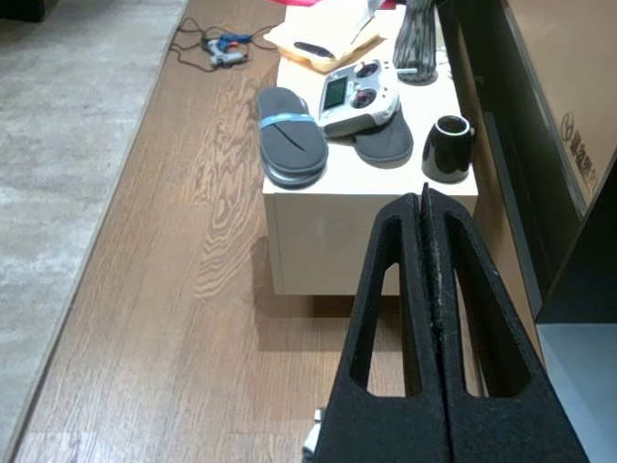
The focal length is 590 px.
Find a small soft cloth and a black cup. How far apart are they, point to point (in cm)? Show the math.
Small soft cloth: pixel (293, 145), depth ≈ 103.8 cm
Black cup: pixel (446, 154), depth ≈ 102.8 cm
Difference across the image ≈ 27.1 cm
Depth difference = 103.8 - 102.8 = 1.0 cm
Distance = sqrt(difference across the image^2 + depth difference^2) = sqrt(27.1^2 + 1.0^2) = 27.1 cm
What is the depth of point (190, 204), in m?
1.537
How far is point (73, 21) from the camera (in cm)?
211.6
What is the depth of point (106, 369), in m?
1.208
